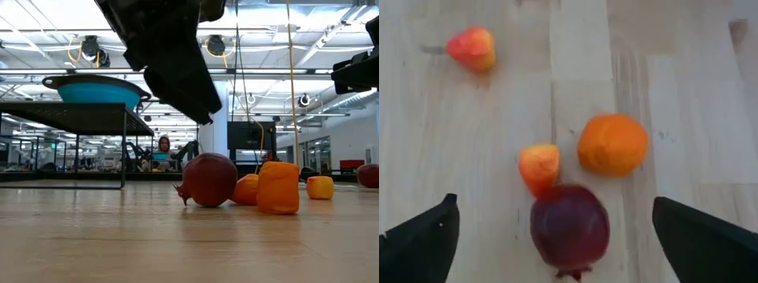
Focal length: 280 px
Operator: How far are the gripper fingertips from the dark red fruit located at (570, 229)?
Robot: 3.7 centimetres
